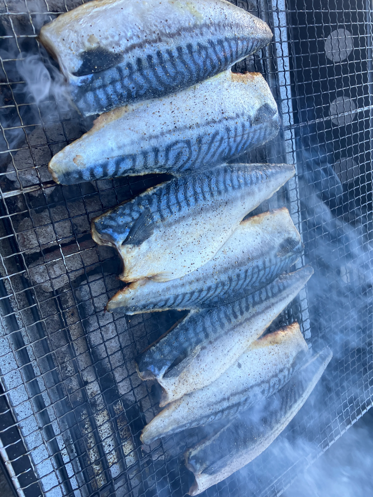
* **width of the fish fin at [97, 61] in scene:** 2.1 centimetres.
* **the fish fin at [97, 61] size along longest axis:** 4.7 centimetres.
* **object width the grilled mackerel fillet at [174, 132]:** 7.9 centimetres.
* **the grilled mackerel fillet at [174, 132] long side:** 24.0 centimetres.
